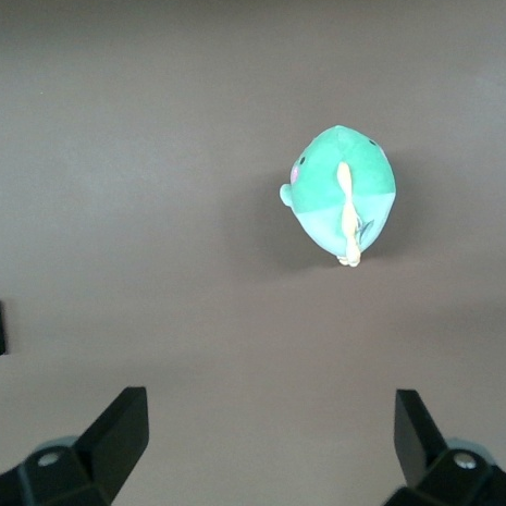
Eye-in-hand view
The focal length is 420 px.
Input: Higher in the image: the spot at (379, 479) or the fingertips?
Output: The fingertips.
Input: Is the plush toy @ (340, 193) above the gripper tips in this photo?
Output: Yes.
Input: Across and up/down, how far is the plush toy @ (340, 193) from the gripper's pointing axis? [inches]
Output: Right 1.8 in / up 3.2 in.
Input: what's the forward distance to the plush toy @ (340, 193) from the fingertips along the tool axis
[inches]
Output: Around 9.0 in.
